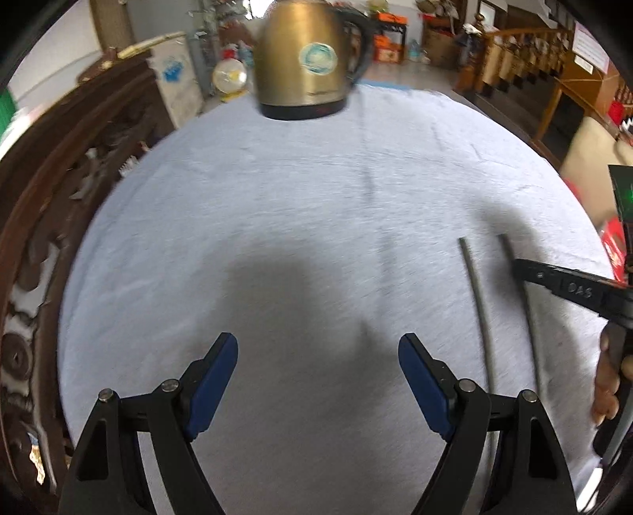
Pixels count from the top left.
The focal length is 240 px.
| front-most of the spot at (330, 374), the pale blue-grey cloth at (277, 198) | the spot at (330, 374) |
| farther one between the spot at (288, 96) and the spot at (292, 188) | the spot at (288, 96) |
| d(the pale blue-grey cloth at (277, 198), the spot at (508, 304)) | 9.5 in |
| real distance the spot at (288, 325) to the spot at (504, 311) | 7.2 in |
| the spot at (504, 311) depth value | 6.4 in |
